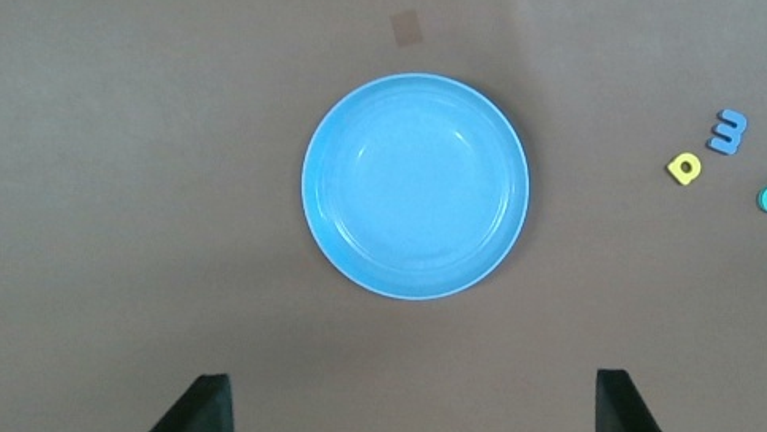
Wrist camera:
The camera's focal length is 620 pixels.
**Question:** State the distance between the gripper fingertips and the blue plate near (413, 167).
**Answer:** about 15.5 in

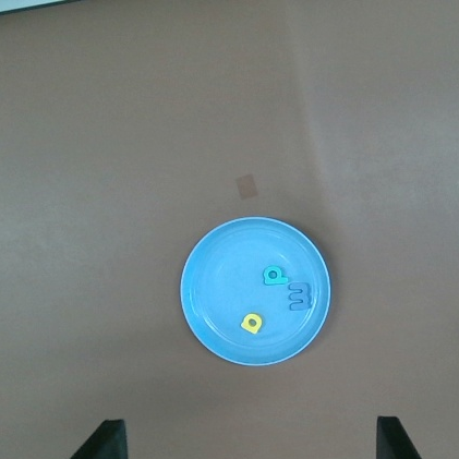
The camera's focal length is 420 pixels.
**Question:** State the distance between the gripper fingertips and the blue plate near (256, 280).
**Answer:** about 16.3 in

